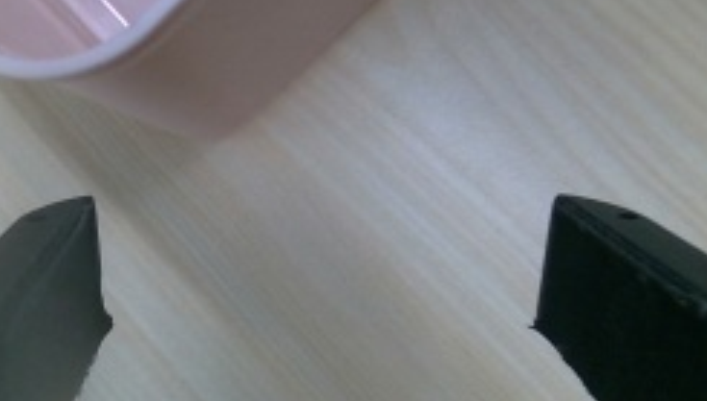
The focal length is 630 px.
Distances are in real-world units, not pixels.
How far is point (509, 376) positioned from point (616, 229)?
0.470ft

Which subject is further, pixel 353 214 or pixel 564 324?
pixel 353 214

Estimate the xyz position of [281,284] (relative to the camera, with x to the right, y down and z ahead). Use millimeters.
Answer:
(-26, 29, 219)

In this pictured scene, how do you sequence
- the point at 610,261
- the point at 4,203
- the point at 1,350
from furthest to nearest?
the point at 4,203 > the point at 610,261 > the point at 1,350

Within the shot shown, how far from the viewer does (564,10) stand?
22.3cm

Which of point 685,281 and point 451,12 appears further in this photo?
point 451,12

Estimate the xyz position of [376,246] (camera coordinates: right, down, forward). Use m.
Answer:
(0.007, 0.016, 0.220)

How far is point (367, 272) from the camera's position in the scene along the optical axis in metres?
0.219

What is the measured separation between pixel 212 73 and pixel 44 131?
11.6 centimetres

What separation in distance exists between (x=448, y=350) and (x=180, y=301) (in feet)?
0.310

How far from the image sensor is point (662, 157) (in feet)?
0.733

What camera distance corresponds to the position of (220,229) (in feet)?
0.715

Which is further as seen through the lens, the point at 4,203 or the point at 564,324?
the point at 4,203

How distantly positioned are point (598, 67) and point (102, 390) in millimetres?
206

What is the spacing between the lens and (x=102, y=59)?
9.0 cm

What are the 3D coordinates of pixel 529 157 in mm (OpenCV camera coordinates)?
(58, -15, 222)

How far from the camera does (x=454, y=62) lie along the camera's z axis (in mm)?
221

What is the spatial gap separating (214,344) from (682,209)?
164 millimetres

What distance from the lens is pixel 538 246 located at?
222mm

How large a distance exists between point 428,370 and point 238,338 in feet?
0.217

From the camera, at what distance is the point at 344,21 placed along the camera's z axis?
0.205 meters

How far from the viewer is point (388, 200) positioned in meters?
0.220

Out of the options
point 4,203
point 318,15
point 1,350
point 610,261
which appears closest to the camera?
point 1,350
